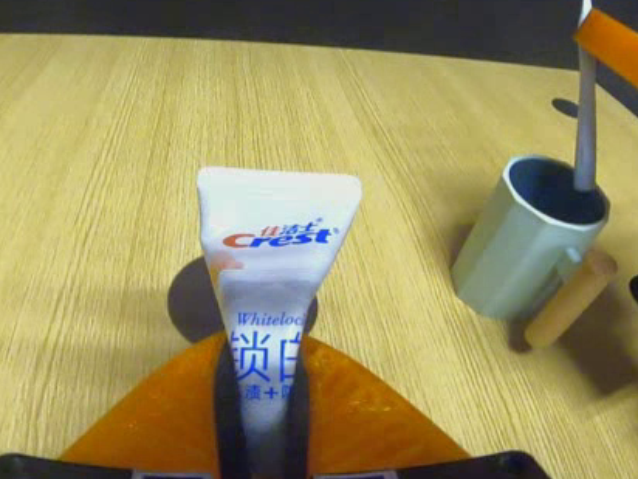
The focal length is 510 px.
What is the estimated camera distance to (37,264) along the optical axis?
355 mm

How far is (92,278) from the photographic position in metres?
0.36

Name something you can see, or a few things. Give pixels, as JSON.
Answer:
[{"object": "toothpaste", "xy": [273, 253]}, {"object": "cup", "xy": [527, 237]}]

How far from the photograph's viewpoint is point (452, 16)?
0.68 metres

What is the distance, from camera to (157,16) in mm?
597

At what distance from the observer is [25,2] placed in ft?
1.73
